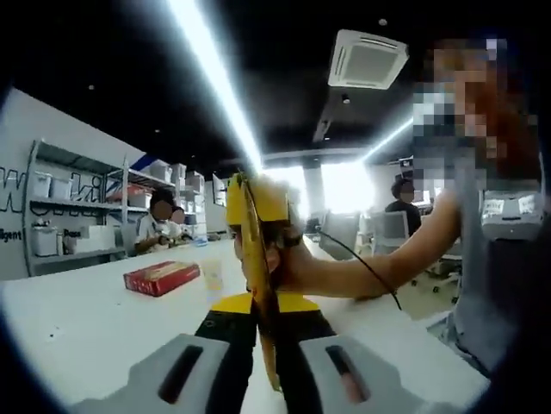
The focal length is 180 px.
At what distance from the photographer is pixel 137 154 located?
2.834m

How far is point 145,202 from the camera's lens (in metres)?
2.428

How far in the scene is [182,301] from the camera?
370 millimetres

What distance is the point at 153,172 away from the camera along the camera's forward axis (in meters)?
3.060

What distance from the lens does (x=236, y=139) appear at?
364.3cm

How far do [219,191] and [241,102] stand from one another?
59.55 inches

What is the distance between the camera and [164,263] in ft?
1.956

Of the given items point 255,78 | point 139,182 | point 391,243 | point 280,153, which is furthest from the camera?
point 280,153

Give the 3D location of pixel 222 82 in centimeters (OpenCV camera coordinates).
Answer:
(-59.5, -153.9, 175.3)

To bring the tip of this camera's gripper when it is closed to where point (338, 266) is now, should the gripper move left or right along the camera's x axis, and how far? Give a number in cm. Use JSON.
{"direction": "right", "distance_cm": 11.3}

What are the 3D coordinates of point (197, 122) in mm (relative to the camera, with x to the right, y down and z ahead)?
(-1316, -1540, 2783)

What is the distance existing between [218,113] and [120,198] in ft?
6.892

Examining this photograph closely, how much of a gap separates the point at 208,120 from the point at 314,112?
1.904 metres

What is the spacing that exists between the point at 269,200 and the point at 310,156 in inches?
200.20

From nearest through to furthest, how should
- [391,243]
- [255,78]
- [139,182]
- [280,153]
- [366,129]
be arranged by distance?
[391,243]
[255,78]
[139,182]
[366,129]
[280,153]

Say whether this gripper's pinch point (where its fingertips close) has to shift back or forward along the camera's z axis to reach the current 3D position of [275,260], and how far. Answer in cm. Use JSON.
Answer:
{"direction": "forward", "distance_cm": 8.1}

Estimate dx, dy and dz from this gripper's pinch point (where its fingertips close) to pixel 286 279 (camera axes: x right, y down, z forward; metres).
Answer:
(0.022, 0.045, 0.111)

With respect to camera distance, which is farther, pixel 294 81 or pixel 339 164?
pixel 339 164

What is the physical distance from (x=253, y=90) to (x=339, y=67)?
1.285 meters

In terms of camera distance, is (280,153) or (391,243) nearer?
(391,243)

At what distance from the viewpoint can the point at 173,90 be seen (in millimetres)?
1820

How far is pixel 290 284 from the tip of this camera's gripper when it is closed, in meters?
0.128

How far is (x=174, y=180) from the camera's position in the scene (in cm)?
339.7

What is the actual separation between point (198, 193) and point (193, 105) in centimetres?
255.2

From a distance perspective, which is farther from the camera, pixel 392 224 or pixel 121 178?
pixel 121 178

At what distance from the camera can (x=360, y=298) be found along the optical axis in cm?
31.6

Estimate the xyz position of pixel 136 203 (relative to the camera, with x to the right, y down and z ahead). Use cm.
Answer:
(-224.8, -11.2, 241.9)
